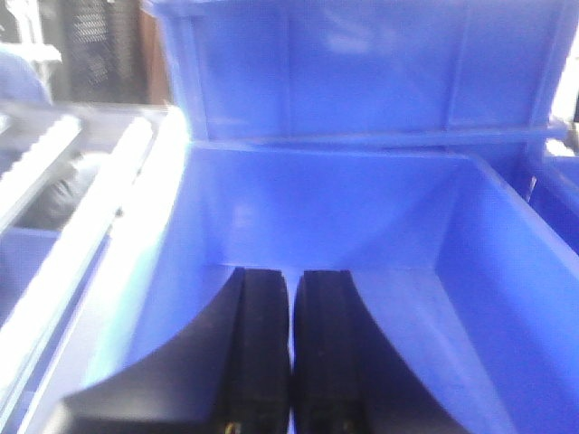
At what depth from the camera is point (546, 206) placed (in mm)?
503

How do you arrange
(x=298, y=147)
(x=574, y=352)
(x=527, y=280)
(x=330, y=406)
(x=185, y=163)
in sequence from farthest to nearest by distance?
(x=298, y=147)
(x=185, y=163)
(x=527, y=280)
(x=574, y=352)
(x=330, y=406)

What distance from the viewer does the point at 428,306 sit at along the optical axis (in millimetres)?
533

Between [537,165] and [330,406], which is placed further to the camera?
[537,165]

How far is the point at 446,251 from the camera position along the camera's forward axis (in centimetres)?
56.0

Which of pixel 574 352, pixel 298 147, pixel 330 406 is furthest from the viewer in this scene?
pixel 298 147

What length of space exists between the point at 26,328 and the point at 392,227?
437 mm

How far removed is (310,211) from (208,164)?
0.14 meters

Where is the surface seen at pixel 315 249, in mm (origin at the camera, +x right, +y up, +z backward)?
(48, -69, -577)

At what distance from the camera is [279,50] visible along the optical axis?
0.47 m

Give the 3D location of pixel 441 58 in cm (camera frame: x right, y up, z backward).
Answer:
(17.8, 15.1, -49.2)

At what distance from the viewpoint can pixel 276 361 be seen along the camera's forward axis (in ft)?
0.27

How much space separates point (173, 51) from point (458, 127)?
33.4 centimetres

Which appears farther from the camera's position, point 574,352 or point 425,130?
point 425,130

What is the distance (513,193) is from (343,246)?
0.685 ft

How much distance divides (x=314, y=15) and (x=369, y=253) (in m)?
0.30

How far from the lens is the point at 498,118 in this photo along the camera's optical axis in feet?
1.74

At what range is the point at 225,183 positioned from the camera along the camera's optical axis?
534 mm

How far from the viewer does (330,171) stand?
1.733 feet

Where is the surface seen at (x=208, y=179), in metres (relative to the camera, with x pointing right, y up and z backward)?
(-0.083, 0.020, -0.531)

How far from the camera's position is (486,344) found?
460mm

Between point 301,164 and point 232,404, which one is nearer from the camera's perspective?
point 232,404

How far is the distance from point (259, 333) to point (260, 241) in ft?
1.59
